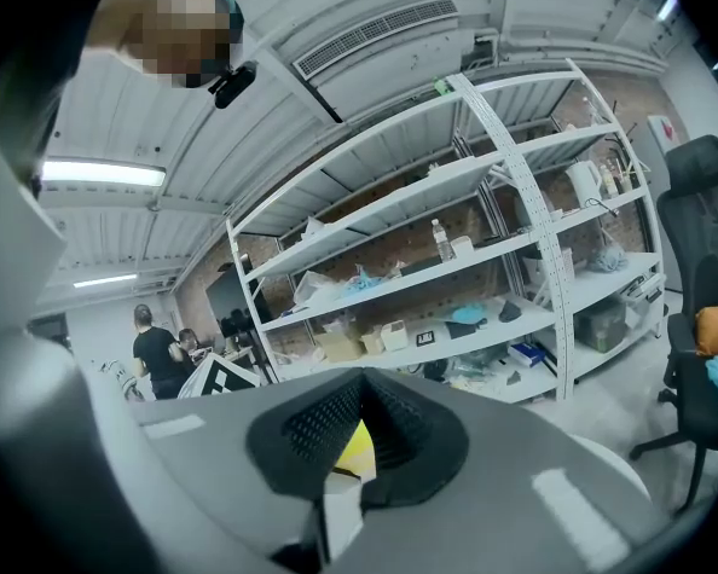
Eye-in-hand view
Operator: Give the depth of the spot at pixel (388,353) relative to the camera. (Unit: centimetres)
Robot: That's 106.8cm.
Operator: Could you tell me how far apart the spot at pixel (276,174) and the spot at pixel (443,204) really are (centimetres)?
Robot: I'd say 173.5cm.
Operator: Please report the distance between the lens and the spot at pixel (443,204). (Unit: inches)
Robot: Estimated at 48.9in.
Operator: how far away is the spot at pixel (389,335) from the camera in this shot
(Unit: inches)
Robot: The camera is 41.3in from the spot at pixel (389,335).
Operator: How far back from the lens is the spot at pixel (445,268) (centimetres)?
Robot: 80.2cm from the camera.
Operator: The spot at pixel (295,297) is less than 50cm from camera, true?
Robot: No.
